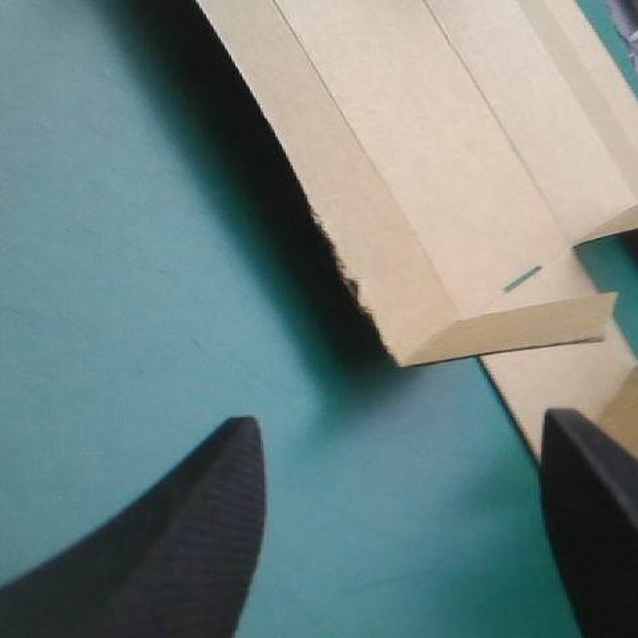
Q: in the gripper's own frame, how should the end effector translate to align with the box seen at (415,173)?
1 cm right, 0 cm up
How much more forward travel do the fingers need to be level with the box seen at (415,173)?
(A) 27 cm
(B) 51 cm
A
